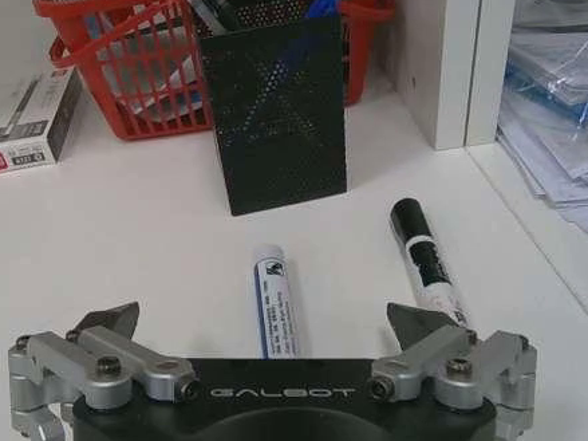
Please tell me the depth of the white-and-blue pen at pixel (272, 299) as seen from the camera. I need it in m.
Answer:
It's 0.238 m away.
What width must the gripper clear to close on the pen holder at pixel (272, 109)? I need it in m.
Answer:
About 0.071 m, judging by the image.
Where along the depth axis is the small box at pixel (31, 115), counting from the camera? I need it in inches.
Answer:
The small box at pixel (31, 115) sits about 16.7 in away.
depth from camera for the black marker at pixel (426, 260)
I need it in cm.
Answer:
The black marker at pixel (426, 260) sits about 24.6 cm away.
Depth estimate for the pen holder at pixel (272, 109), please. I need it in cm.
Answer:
It's roughly 27.8 cm from the lens.
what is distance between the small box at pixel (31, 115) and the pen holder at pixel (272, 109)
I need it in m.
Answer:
My estimate is 0.238 m.
